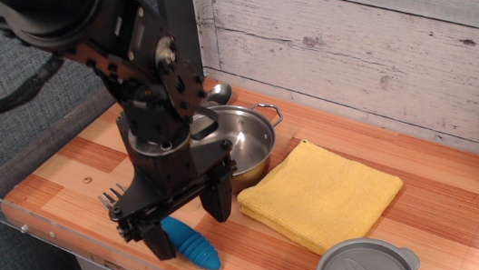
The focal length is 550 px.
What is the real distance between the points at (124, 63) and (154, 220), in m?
0.149
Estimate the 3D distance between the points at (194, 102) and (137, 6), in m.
0.087
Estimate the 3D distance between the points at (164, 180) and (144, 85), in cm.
6.8
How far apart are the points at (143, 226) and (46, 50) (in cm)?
14.6
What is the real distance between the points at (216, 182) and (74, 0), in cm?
20.6
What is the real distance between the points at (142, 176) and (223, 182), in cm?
5.9
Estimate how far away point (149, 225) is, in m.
0.385
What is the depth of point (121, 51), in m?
0.271
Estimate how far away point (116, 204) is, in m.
0.379
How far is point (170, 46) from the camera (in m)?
0.306
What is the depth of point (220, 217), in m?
0.445
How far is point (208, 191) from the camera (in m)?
0.435
